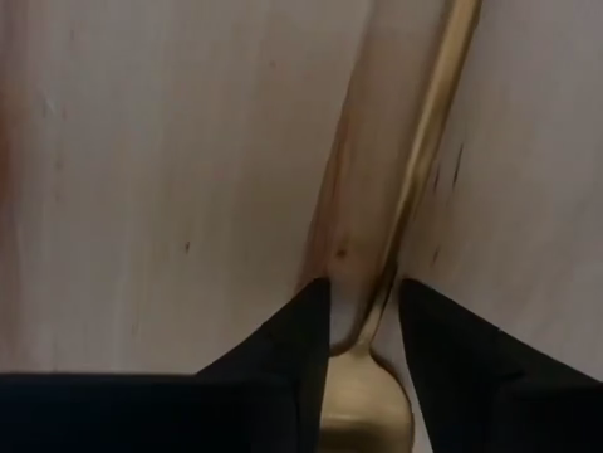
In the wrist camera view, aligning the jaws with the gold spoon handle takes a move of 0.6 inches right and 2.6 inches up.
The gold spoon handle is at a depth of 3.3 inches.
